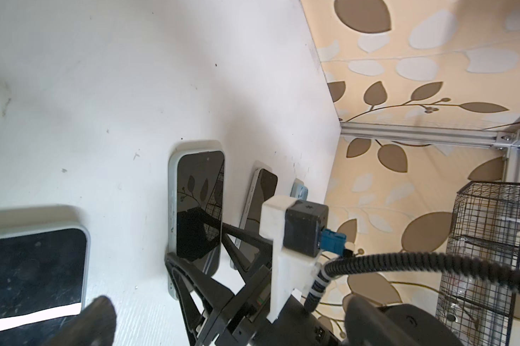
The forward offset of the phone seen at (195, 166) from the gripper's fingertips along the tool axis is 6.1 inches.
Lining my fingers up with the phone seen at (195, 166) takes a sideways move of 1.3 inches to the left.
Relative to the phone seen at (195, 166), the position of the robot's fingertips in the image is lower.
